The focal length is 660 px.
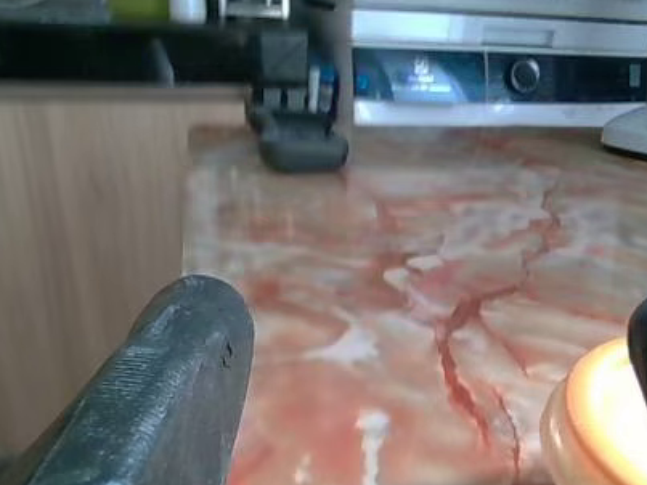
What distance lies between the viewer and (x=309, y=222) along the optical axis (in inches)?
19.99

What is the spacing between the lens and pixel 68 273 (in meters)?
1.029

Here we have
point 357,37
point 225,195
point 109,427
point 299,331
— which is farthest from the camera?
point 357,37

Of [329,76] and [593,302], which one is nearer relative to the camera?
[593,302]

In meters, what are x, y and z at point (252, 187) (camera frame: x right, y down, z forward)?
(-0.060, -0.047, 0.586)

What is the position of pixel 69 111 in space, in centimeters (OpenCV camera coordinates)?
(-34.4, -17.7, 95.3)

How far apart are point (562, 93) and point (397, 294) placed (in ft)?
2.397

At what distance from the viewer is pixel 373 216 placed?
52.8 centimetres

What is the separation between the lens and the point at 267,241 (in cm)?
47.0

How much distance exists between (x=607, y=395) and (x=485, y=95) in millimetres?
824

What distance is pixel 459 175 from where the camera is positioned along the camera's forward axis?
0.645 m

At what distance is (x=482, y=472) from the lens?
0.247 m

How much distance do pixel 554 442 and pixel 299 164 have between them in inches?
18.10

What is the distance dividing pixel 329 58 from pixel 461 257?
63.4 cm

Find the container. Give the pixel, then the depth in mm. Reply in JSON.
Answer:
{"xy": [607, 421], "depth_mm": 187}

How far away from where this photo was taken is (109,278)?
104.2 centimetres

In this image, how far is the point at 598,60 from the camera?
101.6cm

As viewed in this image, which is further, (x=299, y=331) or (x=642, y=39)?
(x=642, y=39)
